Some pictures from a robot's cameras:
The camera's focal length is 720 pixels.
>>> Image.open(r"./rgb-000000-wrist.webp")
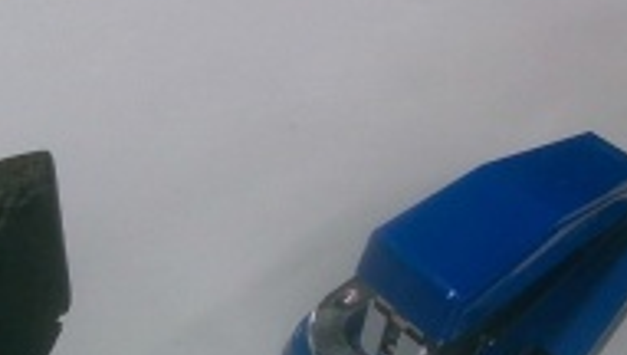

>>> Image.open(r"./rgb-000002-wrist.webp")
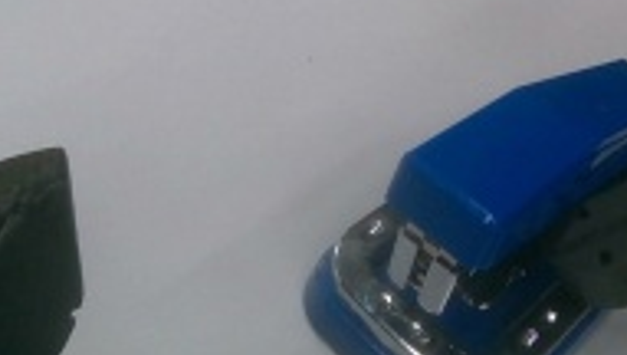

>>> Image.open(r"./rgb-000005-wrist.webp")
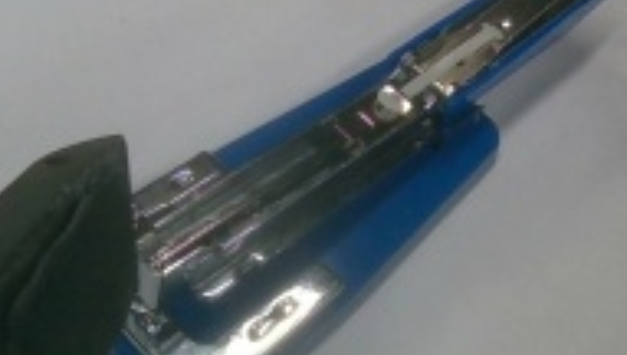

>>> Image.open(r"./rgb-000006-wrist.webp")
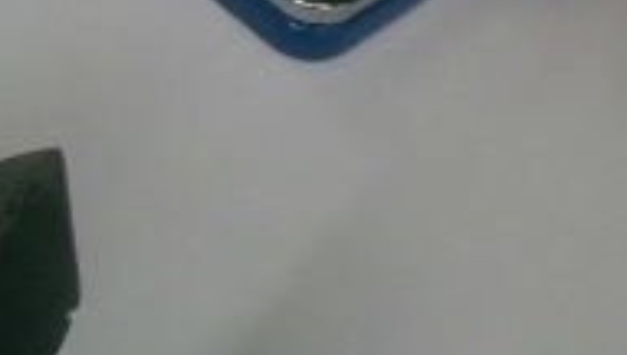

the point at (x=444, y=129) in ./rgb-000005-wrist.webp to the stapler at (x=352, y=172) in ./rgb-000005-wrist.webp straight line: 40 millimetres
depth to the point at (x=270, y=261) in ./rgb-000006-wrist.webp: 171 millimetres
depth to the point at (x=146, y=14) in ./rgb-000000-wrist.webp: 299 millimetres
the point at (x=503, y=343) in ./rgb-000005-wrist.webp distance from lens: 191 millimetres
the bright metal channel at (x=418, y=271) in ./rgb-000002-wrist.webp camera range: 147 millimetres
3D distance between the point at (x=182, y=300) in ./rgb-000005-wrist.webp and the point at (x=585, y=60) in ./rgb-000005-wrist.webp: 192 millimetres
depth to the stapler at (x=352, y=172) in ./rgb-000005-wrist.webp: 183 millimetres
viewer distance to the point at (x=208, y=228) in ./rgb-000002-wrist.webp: 191 millimetres
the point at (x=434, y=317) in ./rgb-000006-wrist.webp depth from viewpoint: 168 millimetres
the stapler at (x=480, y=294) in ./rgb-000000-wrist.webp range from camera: 138 millimetres
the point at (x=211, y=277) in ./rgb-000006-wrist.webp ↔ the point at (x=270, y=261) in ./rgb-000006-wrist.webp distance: 14 millimetres
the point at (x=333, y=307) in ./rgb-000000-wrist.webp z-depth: 179 millimetres
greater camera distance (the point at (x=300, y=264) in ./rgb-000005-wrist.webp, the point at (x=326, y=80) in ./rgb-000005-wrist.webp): The point at (x=326, y=80) in ./rgb-000005-wrist.webp
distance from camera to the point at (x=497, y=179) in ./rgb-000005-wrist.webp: 227 millimetres
